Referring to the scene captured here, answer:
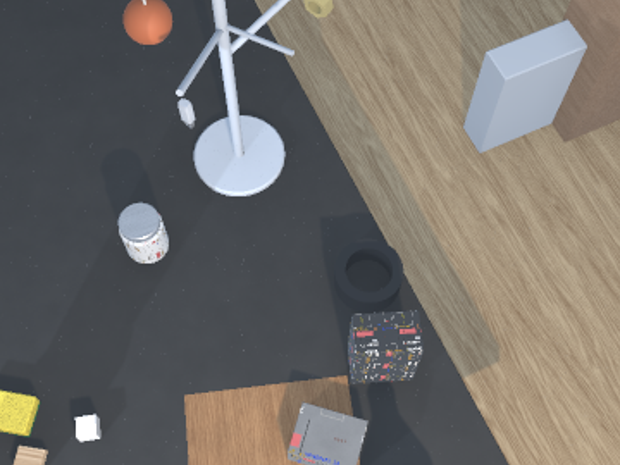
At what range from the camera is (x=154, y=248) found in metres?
1.444

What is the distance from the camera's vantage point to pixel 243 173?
154.7 centimetres

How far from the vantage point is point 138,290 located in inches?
57.91

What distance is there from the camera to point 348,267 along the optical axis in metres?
1.486

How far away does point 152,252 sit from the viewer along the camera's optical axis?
1450mm

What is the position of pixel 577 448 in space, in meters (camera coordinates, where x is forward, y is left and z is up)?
(2.077, -0.617, -0.497)

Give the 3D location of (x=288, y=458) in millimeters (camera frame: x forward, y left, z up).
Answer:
(1352, 32, -340)

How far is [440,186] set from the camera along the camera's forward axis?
2359 millimetres

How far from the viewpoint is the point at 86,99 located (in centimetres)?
162.5

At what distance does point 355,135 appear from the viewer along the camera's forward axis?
2.424 m

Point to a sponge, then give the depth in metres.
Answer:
(6, 412), 1.355 metres
